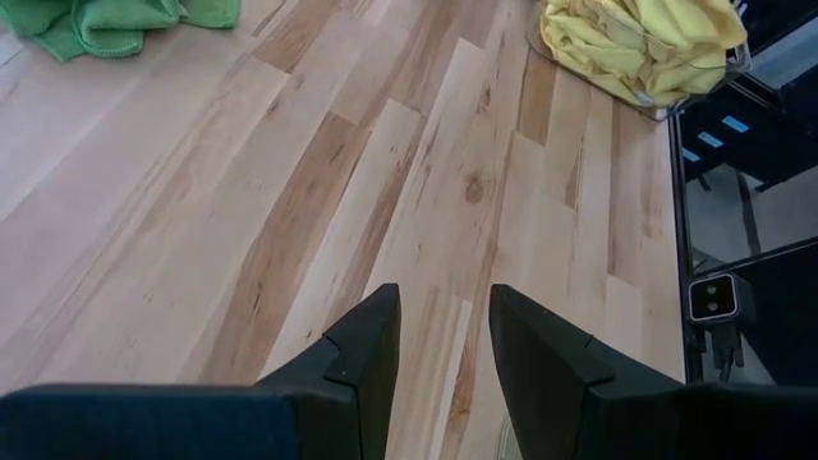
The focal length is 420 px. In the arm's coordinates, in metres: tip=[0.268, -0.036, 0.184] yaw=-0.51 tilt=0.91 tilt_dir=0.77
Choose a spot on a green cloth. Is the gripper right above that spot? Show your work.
Green cloth: at (97, 27)
Spot straight below the gripper: (325, 400)
Error right in the image: about -0.203 m
Error up in the image: about 0.254 m
Image right, in the arm's axes = (cos(yaw), sin(yaw)) = (cos(-0.51), sin(-0.51)) = (0.873, -0.488)
Image up, in the arm's axes = (-sin(yaw), cos(yaw)) = (0.488, 0.873)
Move = error right * image right + error up * image up = -0.203 * (0.873, -0.488) + 0.254 * (0.488, 0.873) = (-0.053, 0.321) m
Goal = tip + move = (0.268, -0.036) + (-0.053, 0.321) = (0.215, 0.285) m
Length of the move = sqrt((-0.053)^2 + 0.321^2) = 0.325 m
Lined up (within 0.02 m)? 0.325 >= 0.02, so no
